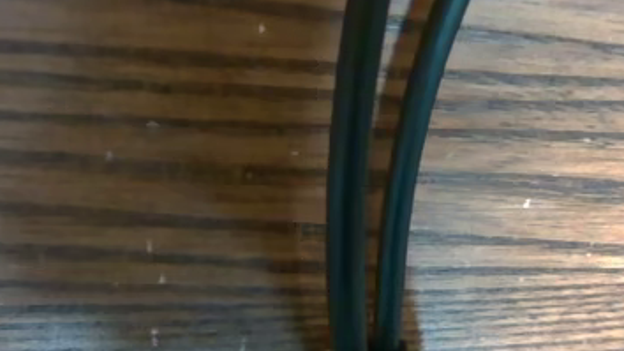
What's the depth to pixel (x=233, y=22)? [centimeters]
About 7.2 cm.
What's the depth to pixel (x=228, y=191)? [centimeters]
About 8.0 cm.
What's the depth to pixel (x=18, y=253)? [centimeters]
About 8.0 cm.
What's the depth to pixel (x=210, y=89)? [centimeters]
About 7.4 cm.
What's the depth to pixel (x=41, y=201)? [centimeters]
About 7.8 cm.
What's the depth to pixel (x=148, y=7)? [centimeters]
About 7.0 cm.
How far would I have to move to get from pixel (x=233, y=22) to pixel (x=18, y=253) in a straight line? [centimeters]
About 4.2 cm.
Is it more than 10 cm from the camera to pixel (x=268, y=129)?
No.
